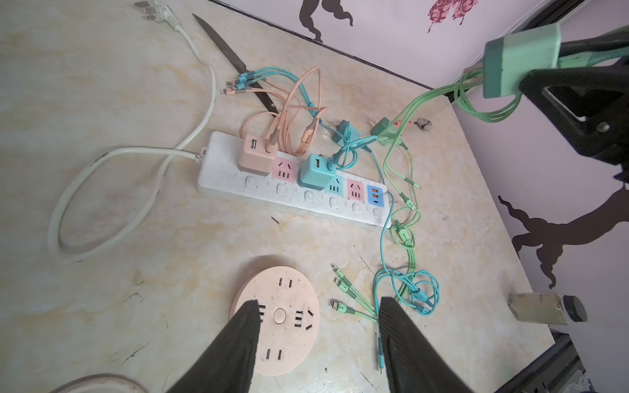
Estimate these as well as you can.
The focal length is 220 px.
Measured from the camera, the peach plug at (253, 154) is 25.4 cm away.
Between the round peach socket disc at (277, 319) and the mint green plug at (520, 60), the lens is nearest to the mint green plug.
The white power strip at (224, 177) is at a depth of 27.4 cm.
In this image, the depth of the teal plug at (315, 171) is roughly 28.6 cm.
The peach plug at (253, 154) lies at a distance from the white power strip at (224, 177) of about 5.3 cm.
